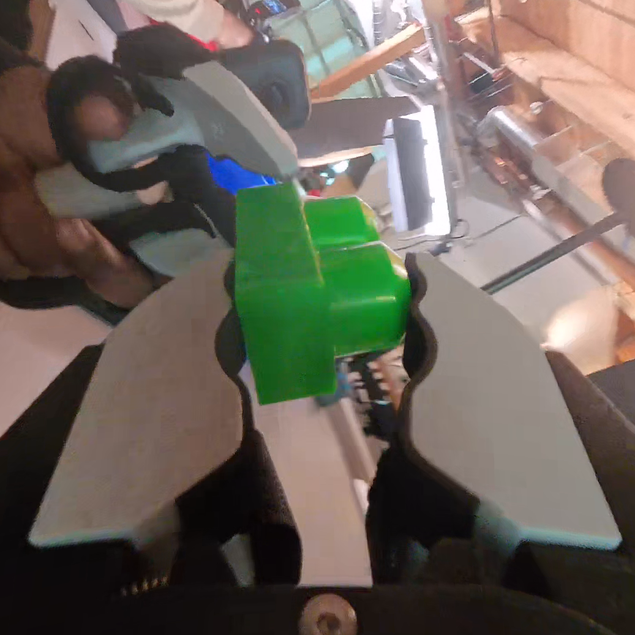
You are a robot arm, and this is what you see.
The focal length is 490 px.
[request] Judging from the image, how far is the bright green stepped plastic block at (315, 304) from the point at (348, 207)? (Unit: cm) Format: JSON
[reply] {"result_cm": 4}
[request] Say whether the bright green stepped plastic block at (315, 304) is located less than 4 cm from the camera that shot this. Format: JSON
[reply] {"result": false}
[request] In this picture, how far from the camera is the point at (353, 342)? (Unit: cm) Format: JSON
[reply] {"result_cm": 12}
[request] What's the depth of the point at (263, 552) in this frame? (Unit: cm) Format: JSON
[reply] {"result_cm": 29}
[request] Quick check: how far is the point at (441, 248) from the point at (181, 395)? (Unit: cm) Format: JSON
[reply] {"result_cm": 111}
